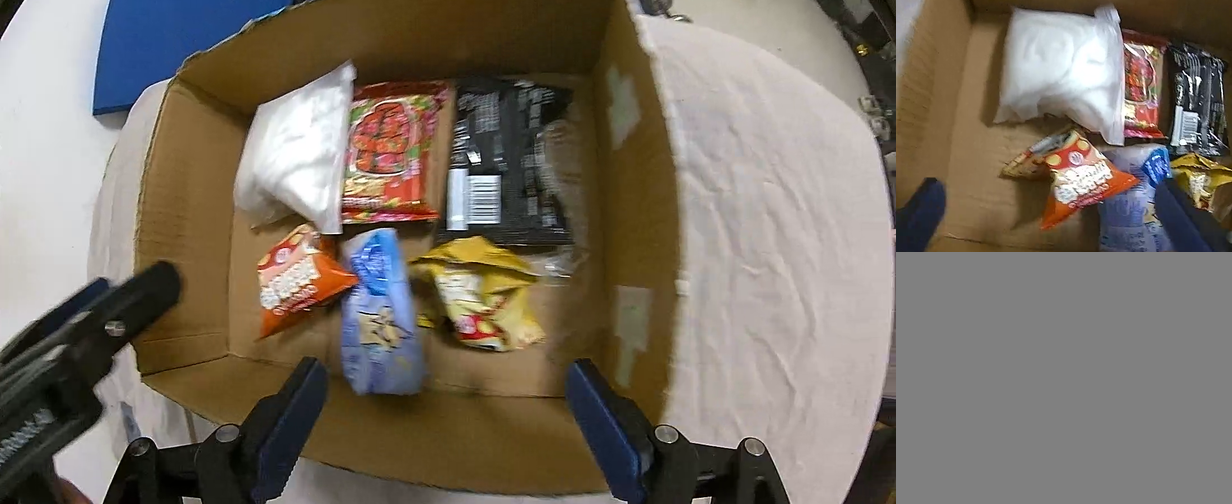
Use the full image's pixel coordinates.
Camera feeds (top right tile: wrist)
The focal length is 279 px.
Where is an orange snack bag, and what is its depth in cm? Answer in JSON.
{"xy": [1079, 182], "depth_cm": 20.2}
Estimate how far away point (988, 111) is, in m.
0.269
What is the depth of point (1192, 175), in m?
0.214
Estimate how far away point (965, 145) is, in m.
0.260
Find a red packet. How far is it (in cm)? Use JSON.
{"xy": [1142, 87], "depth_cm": 25.8}
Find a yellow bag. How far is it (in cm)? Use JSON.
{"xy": [1206, 179], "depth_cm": 21.4}
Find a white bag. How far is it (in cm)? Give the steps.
Pixel: (1055, 64)
Edge pixels: (1004, 60), (1124, 77)
Size in the image = √((1124 - 1004)² + (77 - 60)²) = 121 px
Real size ≈ 10.3 cm
Distance = focal length · real size / size in the image = 279 · 10.3 / 121 = 23.7 cm
